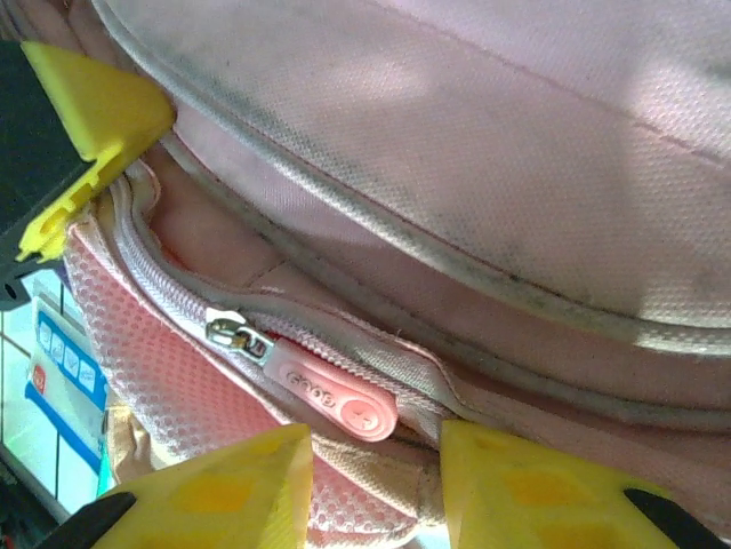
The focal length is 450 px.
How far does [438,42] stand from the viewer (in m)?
0.085

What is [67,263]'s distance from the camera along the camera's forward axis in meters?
0.128

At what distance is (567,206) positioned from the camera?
0.073 meters

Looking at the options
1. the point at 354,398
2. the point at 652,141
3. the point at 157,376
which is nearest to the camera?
the point at 652,141

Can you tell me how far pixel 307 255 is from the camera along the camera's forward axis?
0.106m

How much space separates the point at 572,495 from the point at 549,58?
69 mm

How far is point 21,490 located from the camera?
0.364 metres

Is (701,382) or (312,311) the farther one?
(312,311)

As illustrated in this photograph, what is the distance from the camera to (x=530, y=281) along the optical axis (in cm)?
7.8

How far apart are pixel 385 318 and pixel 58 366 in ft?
1.001

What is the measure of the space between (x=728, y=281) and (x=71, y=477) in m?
0.391

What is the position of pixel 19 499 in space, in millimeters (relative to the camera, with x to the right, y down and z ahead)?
(-277, 176, 359)

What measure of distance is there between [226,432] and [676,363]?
9.6 centimetres

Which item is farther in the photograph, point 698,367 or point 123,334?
point 123,334

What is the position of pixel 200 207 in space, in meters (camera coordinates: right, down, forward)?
(-0.047, -0.020, 0.128)

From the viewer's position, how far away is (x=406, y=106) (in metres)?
0.082

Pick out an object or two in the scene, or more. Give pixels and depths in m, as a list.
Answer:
- packet (63, 383): 0.307 m

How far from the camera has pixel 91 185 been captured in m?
0.129
